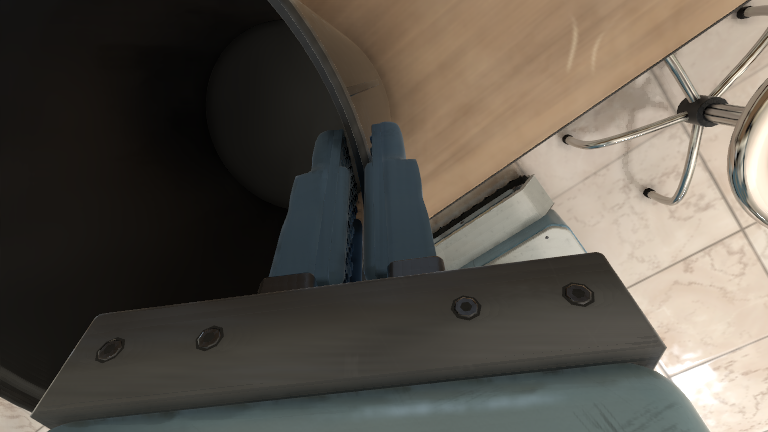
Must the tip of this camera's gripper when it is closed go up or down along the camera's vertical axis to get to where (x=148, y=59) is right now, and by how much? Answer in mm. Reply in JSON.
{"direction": "up", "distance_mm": 98}

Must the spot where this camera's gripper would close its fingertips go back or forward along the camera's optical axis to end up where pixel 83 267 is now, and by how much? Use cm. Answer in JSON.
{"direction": "forward", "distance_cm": 9.9}

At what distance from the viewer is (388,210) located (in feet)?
0.33

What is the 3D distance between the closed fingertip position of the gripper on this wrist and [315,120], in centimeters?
25.6

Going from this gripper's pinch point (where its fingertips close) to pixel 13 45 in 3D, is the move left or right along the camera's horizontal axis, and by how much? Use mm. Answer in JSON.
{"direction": "left", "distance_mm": 190}

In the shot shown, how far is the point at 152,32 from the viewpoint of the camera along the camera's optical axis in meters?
0.28

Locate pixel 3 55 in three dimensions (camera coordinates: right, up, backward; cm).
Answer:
(-20.2, 8.5, -20.2)

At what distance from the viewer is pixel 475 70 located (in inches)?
14.09

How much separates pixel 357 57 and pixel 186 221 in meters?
0.21

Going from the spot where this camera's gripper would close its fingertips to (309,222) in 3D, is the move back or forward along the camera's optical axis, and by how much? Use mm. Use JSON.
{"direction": "back", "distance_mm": 52}

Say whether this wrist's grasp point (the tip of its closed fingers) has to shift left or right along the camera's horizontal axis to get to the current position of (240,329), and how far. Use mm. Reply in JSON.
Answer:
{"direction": "left", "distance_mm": 16}

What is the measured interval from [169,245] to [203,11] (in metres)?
0.18

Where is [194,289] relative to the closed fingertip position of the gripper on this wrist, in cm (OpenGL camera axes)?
(-13.5, -7.9, -13.6)

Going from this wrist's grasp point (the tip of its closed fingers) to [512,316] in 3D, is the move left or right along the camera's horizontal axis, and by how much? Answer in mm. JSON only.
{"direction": "right", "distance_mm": 28}

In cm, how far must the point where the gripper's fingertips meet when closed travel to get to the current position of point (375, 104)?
9.4

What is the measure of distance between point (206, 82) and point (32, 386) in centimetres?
29.0

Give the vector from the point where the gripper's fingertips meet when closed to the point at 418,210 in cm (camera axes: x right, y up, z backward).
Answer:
(1.7, -2.2, 5.4)

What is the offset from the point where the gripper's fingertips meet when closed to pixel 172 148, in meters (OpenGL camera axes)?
(-0.188, 0.039, -0.201)

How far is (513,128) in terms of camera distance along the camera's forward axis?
373 millimetres

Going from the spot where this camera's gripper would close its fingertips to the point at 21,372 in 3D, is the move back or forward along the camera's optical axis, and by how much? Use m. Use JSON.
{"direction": "forward", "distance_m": 0.045}
